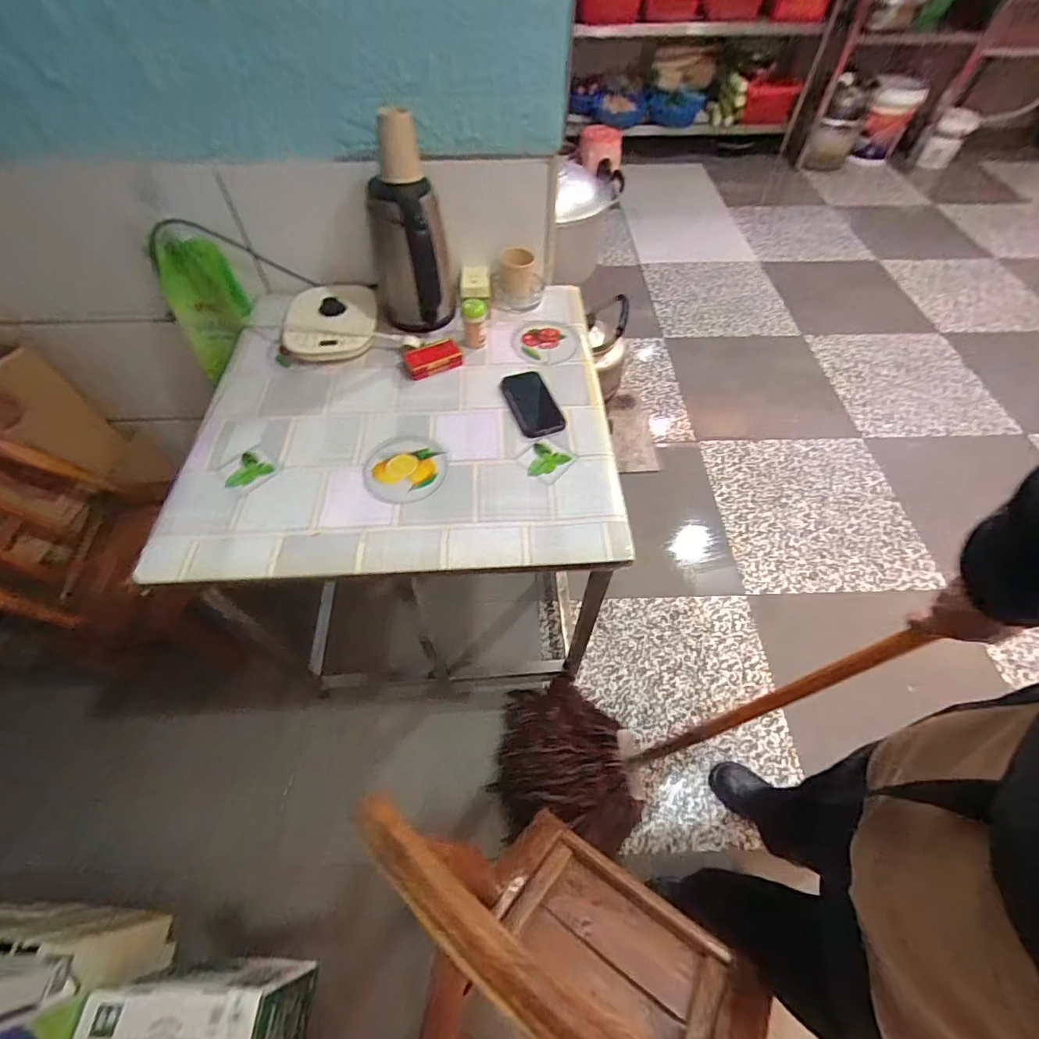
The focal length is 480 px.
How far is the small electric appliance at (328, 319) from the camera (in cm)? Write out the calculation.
Edge pixels: (282, 324), (377, 324)
Physical size across the view ~ 18.6 cm
Apparent size = 377 - 282 = 95 px
Depth = focal length * physical size / apparent size = 480 * 18.6 / 95 = 94.0 cm
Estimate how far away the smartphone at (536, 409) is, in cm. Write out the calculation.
Edge pixels: (515, 374), (548, 436)
Physical size across the view ~ 12.4 cm
Apparent size = sqrt((548 - 515)**2 + (436 - 374)**2) = 70 px
Depth = focal length * physical size / apparent size = 480 * 12.4 / 70 = 85.0 cm
